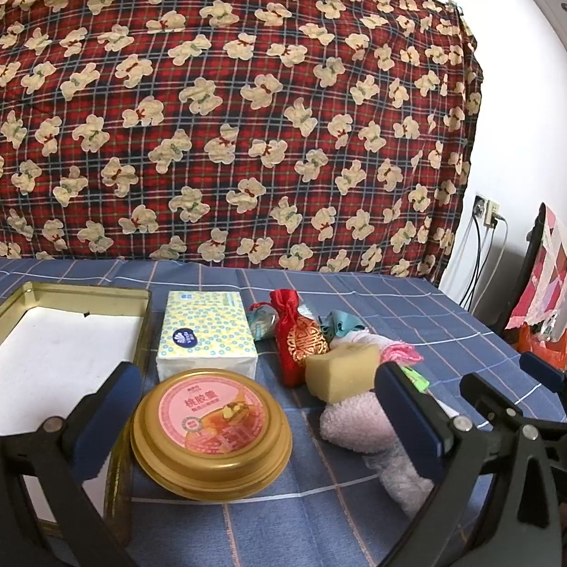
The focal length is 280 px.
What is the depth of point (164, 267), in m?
0.514
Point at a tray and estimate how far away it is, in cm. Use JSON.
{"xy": [36, 381], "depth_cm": 20.4}
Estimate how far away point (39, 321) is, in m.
0.281
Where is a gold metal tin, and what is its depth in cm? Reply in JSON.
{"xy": [228, 476], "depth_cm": 14.0}
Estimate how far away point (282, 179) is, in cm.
52.1
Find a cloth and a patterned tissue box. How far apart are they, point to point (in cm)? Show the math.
Cloth: at (302, 522), depth ≈ 14.5 cm
Patterned tissue box: at (205, 331), depth ≈ 26.5 cm
Gap in the image plane ≈ 14.9 cm
Depth gap = 26.5 - 14.5 = 12.0 cm
Total distance = sqrt(gap in the image plane^2 + depth gap^2) = sqrt(14.9^2 + 12.0^2) = 19.1 cm
